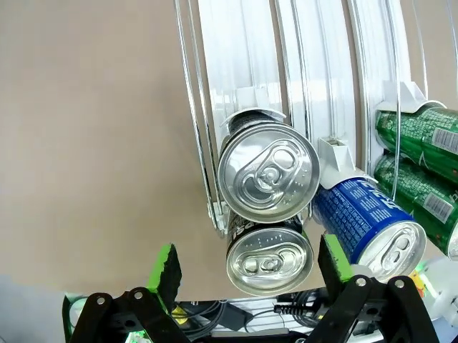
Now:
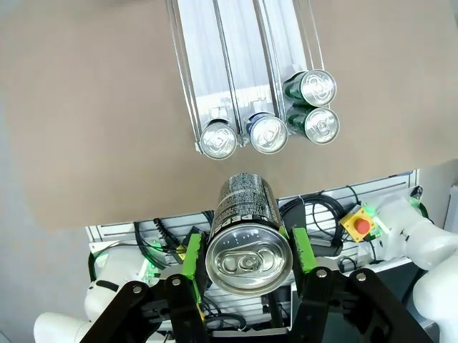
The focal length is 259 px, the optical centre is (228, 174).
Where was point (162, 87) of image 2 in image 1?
[150, 98]
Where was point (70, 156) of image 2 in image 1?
[14, 199]
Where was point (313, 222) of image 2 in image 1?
hidden
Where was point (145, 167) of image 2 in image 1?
[122, 234]
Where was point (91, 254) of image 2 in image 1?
[66, 299]
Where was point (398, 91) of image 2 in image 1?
out of view
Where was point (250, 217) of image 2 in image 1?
moved
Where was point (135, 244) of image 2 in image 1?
hidden
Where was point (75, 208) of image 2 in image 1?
[31, 267]
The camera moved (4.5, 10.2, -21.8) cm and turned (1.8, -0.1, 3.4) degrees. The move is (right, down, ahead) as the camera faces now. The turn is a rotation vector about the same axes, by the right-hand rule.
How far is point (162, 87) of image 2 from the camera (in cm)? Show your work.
Match in image 1: (150, 98)
Lens distortion: too large to triangulate
Depth by eye ≈ 45.6 cm
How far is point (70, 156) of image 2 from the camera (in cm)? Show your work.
Match in image 1: (14, 199)
Lens distortion: too large to triangulate
Depth by eye ≈ 49.3 cm
